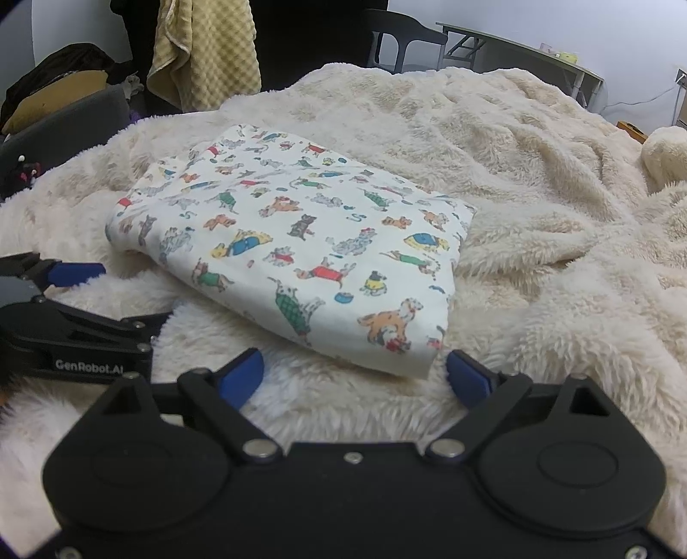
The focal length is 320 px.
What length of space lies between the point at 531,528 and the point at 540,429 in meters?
0.027

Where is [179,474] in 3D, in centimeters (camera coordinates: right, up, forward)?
(-3.2, -3.4, 4.5)

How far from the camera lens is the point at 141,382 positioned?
0.242 ft

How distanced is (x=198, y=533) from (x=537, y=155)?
41.0 centimetres

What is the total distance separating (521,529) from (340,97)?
528 millimetres

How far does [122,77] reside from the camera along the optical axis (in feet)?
2.852

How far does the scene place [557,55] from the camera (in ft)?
3.744

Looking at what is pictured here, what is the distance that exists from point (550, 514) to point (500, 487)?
11 mm

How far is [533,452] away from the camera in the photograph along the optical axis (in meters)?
0.051

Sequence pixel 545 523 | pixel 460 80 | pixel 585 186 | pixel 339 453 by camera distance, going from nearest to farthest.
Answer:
pixel 545 523, pixel 339 453, pixel 585 186, pixel 460 80

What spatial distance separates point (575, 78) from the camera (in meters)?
1.035

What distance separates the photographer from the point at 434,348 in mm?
121

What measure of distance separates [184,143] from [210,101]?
2.381 ft

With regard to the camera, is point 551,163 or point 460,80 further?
point 460,80

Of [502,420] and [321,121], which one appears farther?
[321,121]

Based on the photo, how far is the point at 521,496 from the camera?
4.1 cm

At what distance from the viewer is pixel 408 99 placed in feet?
1.407

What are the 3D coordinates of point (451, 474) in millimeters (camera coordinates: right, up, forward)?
(18, -35, 51)

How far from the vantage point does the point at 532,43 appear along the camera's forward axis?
4.379ft

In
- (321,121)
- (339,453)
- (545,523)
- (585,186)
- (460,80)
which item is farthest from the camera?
(460,80)

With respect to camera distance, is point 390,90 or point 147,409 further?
point 390,90

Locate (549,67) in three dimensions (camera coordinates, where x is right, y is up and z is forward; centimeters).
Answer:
(104.8, 118.2, 116.8)

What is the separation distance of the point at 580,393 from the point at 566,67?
172.4 centimetres
